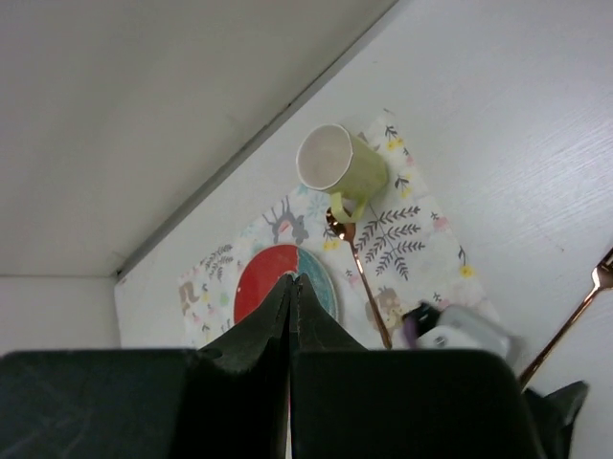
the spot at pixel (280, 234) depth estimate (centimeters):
62
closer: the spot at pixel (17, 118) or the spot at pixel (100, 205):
spot at pixel (17, 118)
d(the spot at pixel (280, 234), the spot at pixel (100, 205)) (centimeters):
39
